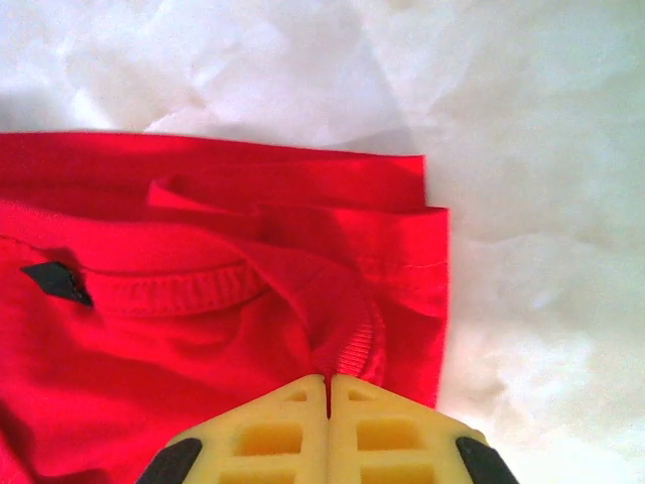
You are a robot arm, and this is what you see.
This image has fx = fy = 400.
Relative to the jaws and in their own frame, the collar at [181, 287] is 45 mm left, 6 mm up and 38 mm forward.
